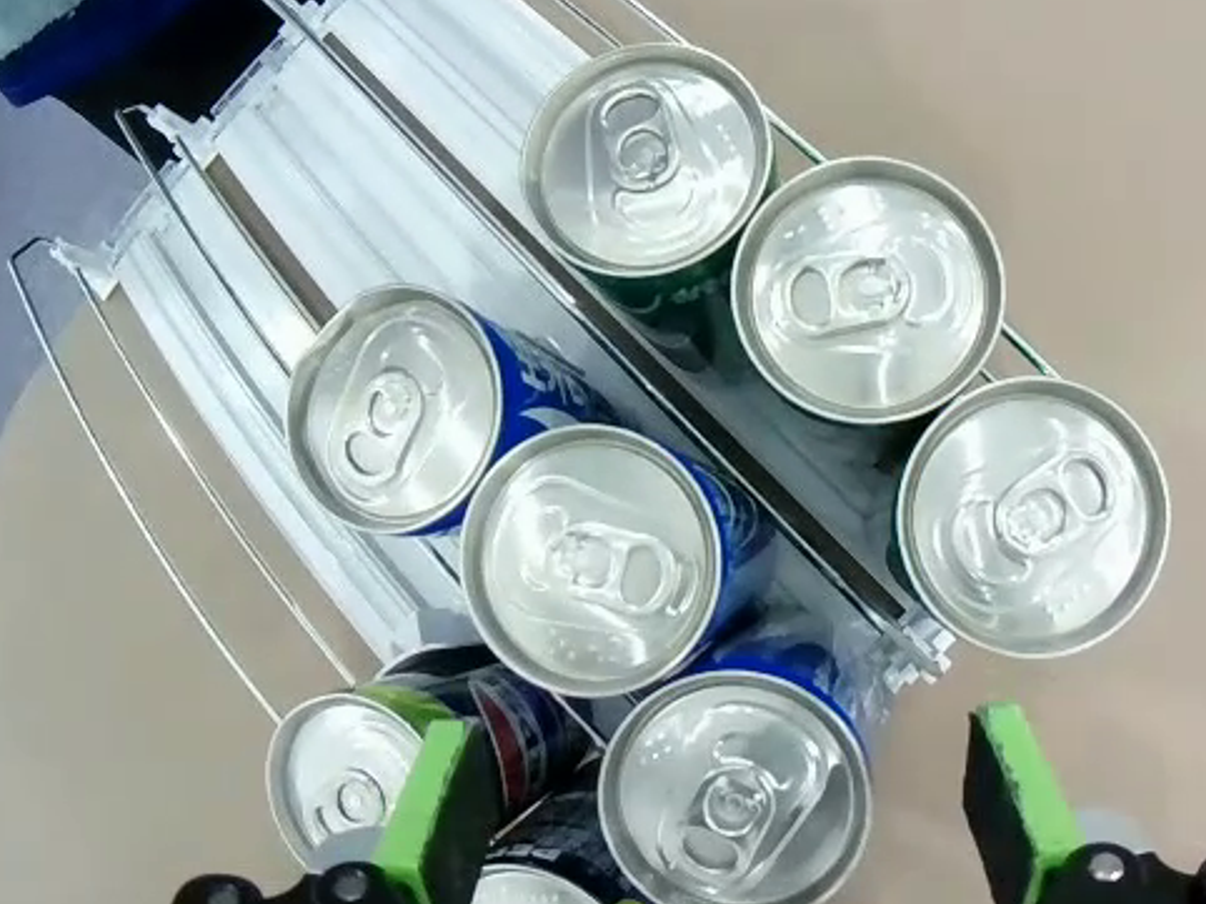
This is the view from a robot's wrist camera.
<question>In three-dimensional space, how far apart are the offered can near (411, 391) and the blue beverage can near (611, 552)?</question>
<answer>approximately 2.1 inches</answer>
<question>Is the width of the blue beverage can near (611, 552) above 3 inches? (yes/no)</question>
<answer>no</answer>
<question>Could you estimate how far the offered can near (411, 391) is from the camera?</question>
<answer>approximately 7.0 inches</answer>
